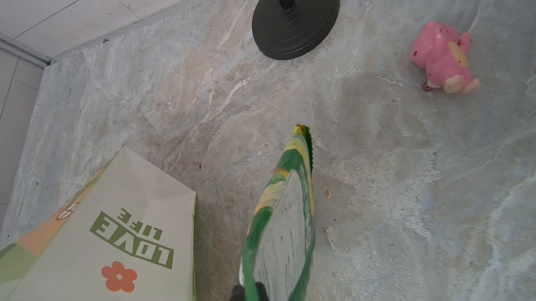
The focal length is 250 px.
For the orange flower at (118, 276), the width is 2.4 cm.
